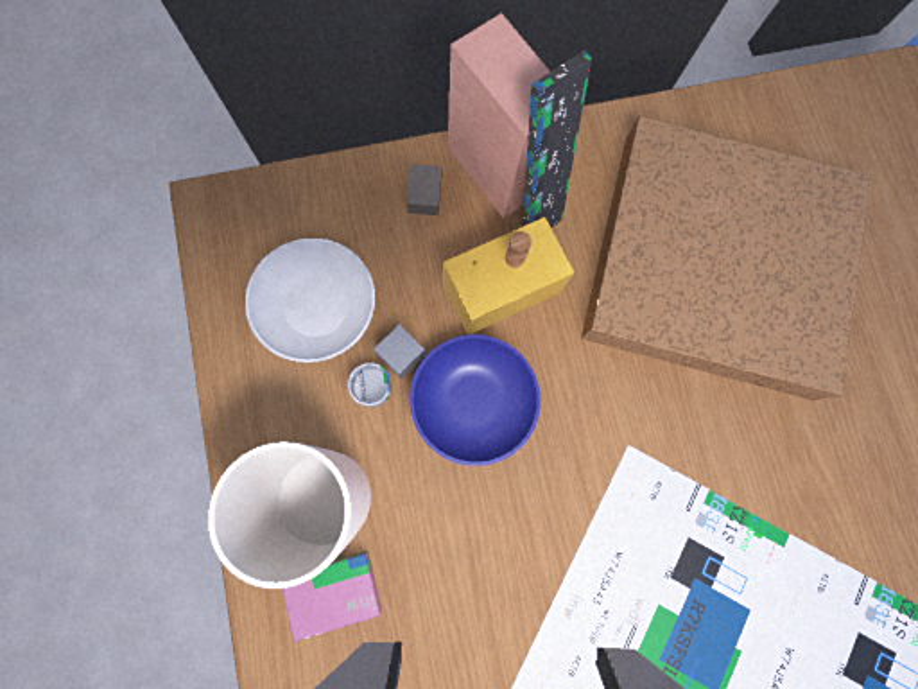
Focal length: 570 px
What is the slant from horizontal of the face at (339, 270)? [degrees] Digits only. 37
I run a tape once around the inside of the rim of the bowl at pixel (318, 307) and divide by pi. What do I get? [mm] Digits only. 99
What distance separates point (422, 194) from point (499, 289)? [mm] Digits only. 119
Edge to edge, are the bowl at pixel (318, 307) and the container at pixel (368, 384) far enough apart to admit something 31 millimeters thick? no
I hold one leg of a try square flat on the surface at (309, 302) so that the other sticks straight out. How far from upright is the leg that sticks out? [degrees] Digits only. 0
